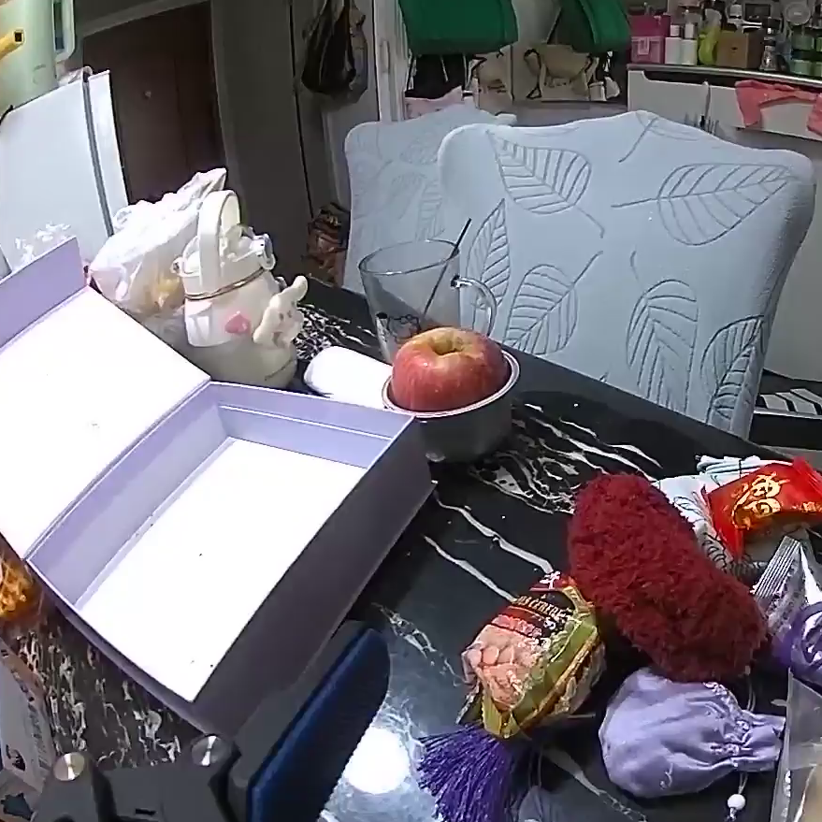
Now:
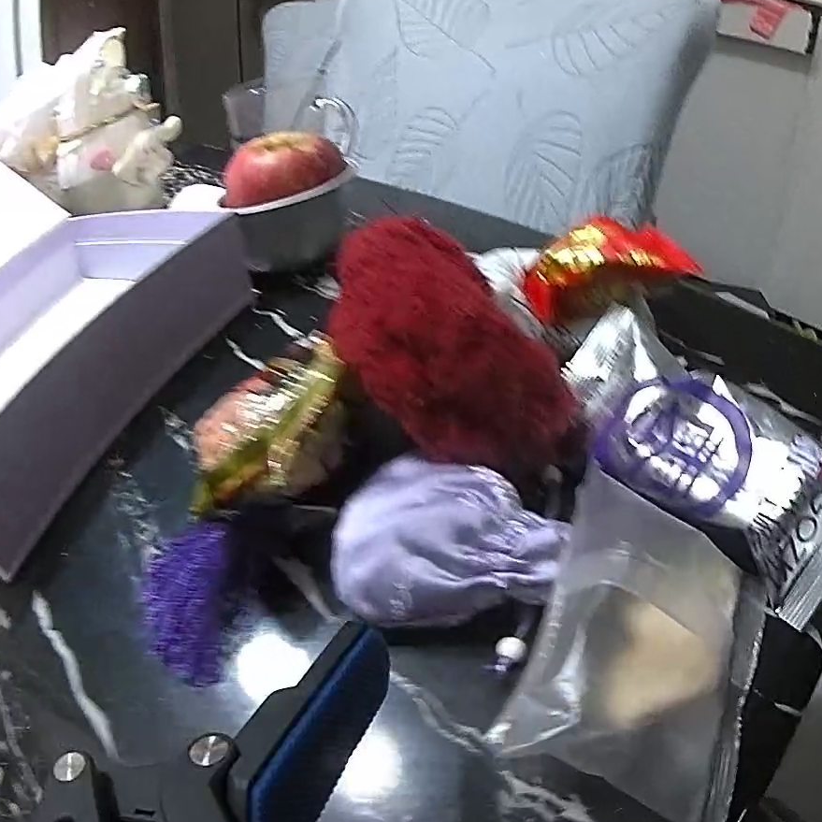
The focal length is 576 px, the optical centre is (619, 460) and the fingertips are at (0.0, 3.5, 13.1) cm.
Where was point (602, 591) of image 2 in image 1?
[812, 770]
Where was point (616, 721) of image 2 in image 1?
out of view
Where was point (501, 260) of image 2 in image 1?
[686, 491]
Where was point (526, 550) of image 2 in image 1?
[752, 741]
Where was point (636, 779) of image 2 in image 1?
out of view
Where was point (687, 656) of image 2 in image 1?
out of view
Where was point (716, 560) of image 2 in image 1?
out of view
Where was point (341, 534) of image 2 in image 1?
[608, 736]
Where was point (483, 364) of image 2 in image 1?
[720, 620]
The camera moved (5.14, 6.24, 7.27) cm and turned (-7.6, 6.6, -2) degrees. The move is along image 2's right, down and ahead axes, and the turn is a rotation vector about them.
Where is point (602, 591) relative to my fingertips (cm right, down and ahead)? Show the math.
Match in image 1: (812, 770)
Lens distortion: too large to triangulate
Depth ≈ 13.8 cm
Right of the camera = (x - centre x) · depth / focal length = (602 - 619) · 13.8 / 576 = -0.4 cm
Down from the camera = (y - centre y) · depth / focal length = (591 - 460) · 13.8 / 576 = 3.1 cm
Offset = (right, down, depth) - fingertips = (-0.4, 3.1, 13.8) - (0.0, 3.5, 13.1) = (-0.4, -0.4, 0.7) cm
Would closing now pinch that exact spot? maybe
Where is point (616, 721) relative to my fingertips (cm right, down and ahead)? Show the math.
Match in image 1: out of view, so can't triangulate
Depth ≈ 12.7 cm
Right of the camera ≈ -0.1 cm
Down from the camera ≈ 6.2 cm
Offset = (right, down, depth) - fingertips = (-0.1, 6.2, 12.7) - (0.0, 3.5, 13.1) = (-0.1, 2.7, -0.4) cm
Would closing now pinch that exact spot? no
